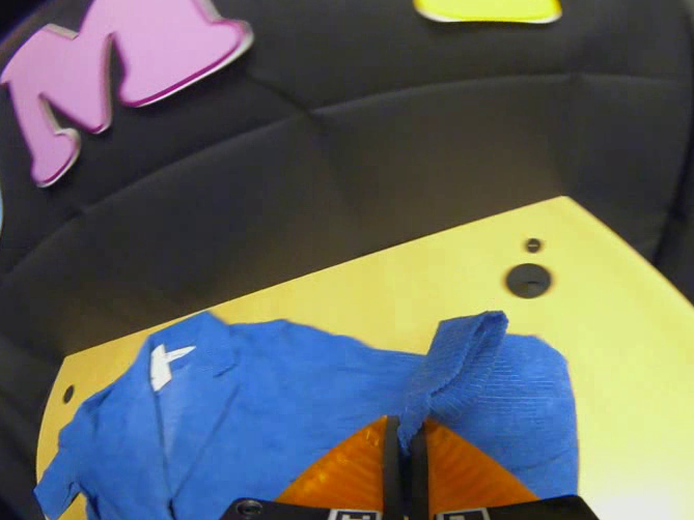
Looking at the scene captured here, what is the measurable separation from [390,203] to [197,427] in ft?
1.236

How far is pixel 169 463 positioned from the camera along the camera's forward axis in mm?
259

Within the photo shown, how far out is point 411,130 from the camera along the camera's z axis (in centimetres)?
32.7

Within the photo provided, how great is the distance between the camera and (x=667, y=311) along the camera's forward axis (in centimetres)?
19.9

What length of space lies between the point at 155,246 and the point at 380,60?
0.379m

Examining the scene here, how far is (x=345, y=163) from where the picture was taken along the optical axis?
0.355m

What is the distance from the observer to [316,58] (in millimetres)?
261

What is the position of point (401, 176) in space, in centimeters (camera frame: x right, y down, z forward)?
(6.2, -11.1, 37.2)

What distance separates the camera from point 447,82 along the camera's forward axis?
28.3 cm

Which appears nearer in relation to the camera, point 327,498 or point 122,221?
point 327,498

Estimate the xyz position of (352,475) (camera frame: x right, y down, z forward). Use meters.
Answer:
(-0.001, 0.077, 0.083)

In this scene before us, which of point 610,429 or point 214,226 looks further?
point 214,226

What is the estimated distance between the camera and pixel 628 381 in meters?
0.174

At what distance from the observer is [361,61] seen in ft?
0.872

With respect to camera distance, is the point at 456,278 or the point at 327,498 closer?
the point at 327,498

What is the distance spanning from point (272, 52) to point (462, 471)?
364 millimetres

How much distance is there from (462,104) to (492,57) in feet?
0.235

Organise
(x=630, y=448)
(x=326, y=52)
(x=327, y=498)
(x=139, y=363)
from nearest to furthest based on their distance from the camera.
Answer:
(x=327, y=498) → (x=630, y=448) → (x=326, y=52) → (x=139, y=363)

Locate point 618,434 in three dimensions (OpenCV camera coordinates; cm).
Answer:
(19.2, 14.3, 14.5)

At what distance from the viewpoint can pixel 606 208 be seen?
405 millimetres

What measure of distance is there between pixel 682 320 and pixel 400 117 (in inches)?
14.54

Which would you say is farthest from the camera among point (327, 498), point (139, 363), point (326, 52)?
point (139, 363)

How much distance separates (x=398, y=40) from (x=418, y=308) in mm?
315
